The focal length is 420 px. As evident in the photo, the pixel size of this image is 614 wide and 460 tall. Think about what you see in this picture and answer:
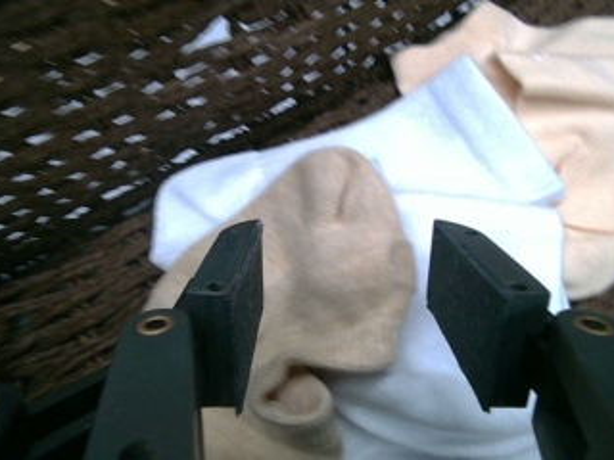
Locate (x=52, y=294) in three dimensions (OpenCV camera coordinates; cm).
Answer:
(-10.2, 2.6, 16.5)

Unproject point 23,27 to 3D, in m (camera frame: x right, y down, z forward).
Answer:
(-0.080, -0.057, 0.116)

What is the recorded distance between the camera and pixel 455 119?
166 mm

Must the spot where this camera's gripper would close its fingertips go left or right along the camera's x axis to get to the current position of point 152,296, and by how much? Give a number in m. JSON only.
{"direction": "left", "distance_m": 0.057}

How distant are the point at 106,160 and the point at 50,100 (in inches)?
1.24

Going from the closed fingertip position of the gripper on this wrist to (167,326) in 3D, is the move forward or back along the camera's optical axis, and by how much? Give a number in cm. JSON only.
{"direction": "back", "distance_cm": 4.7}

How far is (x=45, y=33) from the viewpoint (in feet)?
0.39

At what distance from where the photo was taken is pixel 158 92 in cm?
15.1

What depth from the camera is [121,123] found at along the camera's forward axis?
0.501 feet

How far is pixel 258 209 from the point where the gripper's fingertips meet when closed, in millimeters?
40

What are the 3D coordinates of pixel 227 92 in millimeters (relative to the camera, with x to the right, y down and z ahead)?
(-32, -55, 166)

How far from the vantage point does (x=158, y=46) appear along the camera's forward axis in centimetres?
14.0

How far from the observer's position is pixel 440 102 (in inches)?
6.72

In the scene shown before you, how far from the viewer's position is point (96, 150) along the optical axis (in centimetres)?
15.5

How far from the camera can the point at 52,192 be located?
0.16 m

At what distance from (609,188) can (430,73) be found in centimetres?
8.7

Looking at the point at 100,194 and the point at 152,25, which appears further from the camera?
the point at 100,194

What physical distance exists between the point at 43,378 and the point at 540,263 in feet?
0.57

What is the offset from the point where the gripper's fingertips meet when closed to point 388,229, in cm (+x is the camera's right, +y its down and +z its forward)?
(1.4, -0.8, 0.0)

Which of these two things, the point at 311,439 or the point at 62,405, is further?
the point at 311,439

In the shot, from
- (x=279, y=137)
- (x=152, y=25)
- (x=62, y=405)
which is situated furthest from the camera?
(x=279, y=137)

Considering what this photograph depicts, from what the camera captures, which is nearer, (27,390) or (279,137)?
(27,390)

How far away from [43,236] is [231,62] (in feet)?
0.35

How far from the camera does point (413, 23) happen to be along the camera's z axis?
19.5 cm

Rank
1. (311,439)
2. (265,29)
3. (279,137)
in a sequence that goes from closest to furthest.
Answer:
1. (311,439)
2. (265,29)
3. (279,137)
